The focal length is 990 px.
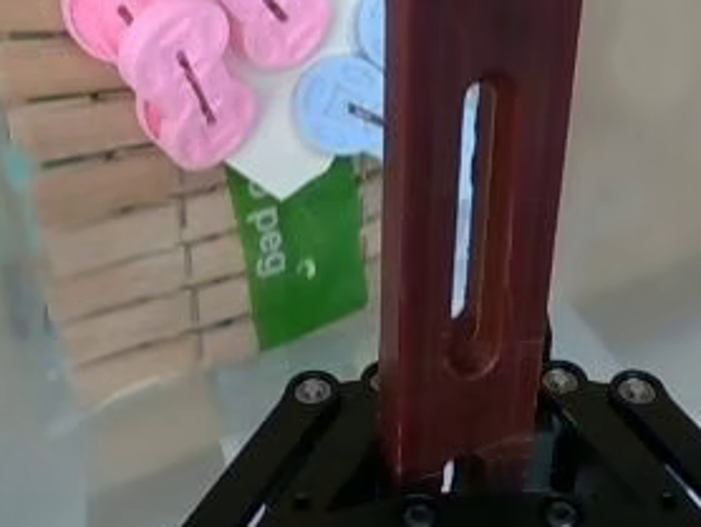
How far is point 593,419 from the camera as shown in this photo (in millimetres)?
146

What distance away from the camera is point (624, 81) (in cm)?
31.5

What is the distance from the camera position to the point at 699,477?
0.139m

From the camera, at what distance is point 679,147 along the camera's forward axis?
1.082ft

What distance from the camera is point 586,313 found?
0.368 m

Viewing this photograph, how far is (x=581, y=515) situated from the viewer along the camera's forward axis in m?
0.125

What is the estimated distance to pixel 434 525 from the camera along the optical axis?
125mm
